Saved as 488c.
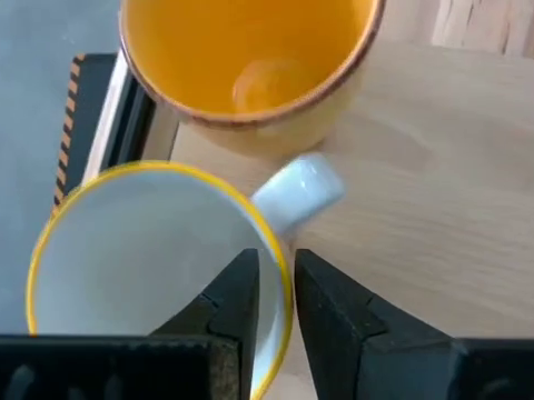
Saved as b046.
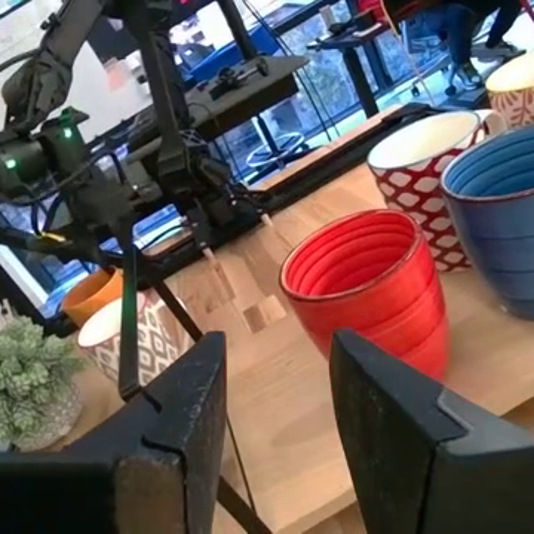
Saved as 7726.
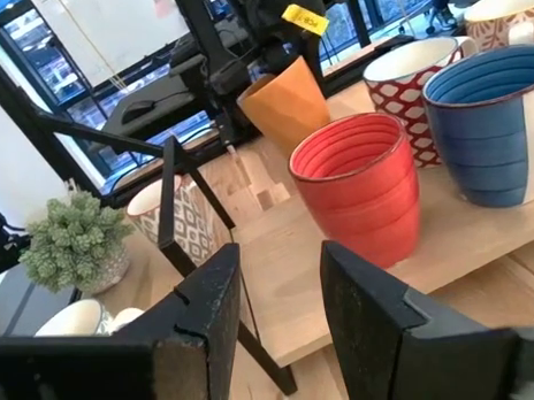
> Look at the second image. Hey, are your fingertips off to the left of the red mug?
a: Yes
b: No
a
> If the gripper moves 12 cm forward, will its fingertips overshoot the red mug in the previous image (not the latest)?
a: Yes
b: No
b
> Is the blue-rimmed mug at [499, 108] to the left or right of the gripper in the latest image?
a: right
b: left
a
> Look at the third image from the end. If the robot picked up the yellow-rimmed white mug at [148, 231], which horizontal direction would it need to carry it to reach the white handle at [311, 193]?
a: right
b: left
a
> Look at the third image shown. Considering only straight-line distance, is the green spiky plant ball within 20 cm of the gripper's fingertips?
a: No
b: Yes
a
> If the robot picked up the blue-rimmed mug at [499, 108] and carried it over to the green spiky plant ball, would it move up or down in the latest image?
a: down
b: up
a
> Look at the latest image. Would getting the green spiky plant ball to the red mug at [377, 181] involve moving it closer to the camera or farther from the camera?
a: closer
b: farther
a
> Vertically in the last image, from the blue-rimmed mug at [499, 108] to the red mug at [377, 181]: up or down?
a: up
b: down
b
